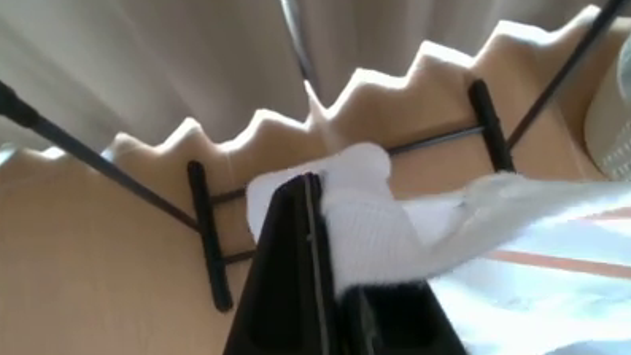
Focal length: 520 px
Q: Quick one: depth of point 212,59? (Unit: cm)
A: I'd say 110.1 centimetres.
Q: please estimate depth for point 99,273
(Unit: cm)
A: It's about 134.0 centimetres away.
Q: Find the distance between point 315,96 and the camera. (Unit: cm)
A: Approximately 134.6 centimetres.
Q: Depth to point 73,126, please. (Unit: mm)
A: Point 73,126 sits about 1183 millimetres away.
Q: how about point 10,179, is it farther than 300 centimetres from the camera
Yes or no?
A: No.
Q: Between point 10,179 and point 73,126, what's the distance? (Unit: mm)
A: Close to 450 millimetres.
